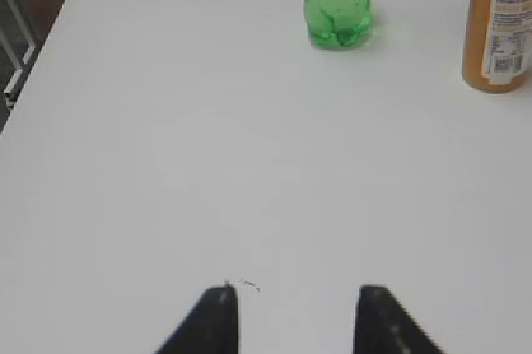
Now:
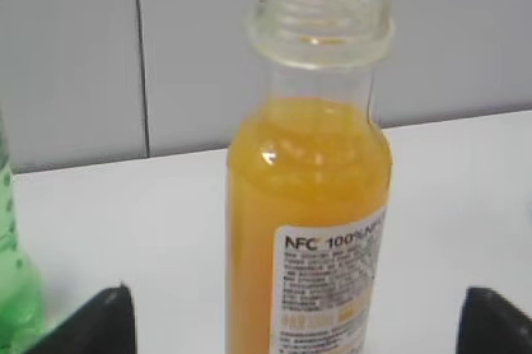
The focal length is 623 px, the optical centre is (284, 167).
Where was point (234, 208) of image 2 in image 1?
out of view
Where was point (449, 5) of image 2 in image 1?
out of view
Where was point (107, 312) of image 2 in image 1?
on the gripper
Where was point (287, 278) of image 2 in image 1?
out of view
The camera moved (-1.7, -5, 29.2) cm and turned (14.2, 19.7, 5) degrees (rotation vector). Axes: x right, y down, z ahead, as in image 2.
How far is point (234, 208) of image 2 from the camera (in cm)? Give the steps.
Match in image 1: out of view, so can't triangulate
Depth ≈ 19.1 cm
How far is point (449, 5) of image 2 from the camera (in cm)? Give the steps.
Match in image 1: out of view, so can't triangulate
Depth ≈ 44.2 cm
